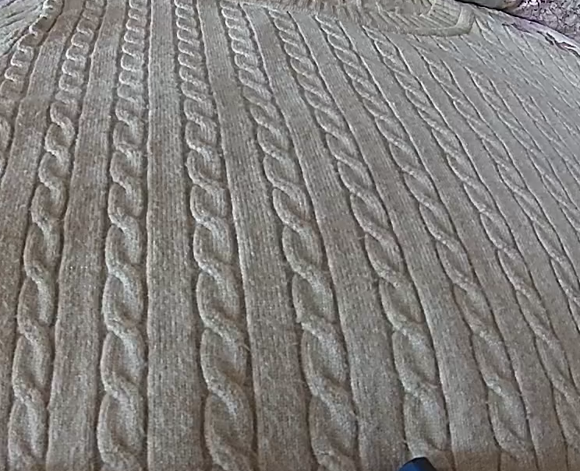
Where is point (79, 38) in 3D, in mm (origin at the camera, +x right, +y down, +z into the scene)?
(-107, -114, 231)

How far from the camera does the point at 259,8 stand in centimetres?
28.2

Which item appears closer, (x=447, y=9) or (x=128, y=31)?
(x=128, y=31)

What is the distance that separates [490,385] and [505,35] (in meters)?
0.322

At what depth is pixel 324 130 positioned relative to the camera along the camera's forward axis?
0.625 feet

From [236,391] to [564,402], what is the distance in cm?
10.0

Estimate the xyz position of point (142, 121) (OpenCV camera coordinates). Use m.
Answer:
(-0.054, -0.045, 0.174)

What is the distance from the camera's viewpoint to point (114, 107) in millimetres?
180

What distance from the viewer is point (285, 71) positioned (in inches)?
8.77

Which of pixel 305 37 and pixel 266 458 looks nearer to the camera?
pixel 266 458

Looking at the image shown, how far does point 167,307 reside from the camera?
0.123m

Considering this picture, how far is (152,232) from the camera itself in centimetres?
13.9

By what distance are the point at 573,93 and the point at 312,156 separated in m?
0.243

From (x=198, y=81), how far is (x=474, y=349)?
153 mm

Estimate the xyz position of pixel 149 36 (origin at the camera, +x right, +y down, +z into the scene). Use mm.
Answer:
(-70, -112, 239)

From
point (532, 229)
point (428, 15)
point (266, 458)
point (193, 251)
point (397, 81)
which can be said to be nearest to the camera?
point (266, 458)

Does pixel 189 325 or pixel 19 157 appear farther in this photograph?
pixel 19 157

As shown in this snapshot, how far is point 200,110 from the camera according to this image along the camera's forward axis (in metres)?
0.184

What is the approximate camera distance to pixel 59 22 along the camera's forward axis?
239 mm

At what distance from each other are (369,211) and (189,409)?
0.296 feet

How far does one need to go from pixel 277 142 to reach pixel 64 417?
12.1 centimetres

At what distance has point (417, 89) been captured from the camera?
0.770 ft

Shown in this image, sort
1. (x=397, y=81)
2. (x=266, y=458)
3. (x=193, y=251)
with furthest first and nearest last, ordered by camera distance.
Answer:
1. (x=397, y=81)
2. (x=193, y=251)
3. (x=266, y=458)
